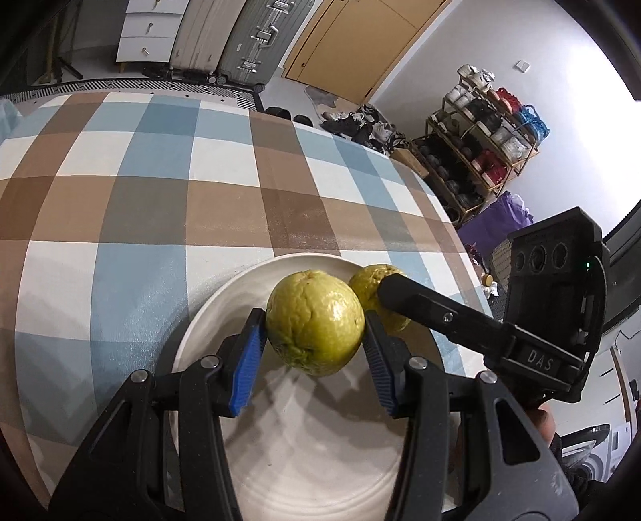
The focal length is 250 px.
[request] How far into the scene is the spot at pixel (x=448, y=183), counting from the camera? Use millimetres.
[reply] 1361 millimetres.
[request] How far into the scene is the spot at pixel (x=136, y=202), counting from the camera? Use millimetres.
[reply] 145 millimetres.
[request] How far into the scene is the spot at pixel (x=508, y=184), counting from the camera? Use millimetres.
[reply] 1209 millimetres.
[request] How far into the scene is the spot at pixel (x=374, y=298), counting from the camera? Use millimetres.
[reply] 147 millimetres.
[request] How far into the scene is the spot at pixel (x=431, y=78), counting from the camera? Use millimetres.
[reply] 1586 millimetres.
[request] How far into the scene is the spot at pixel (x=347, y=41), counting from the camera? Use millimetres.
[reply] 1512 millimetres.
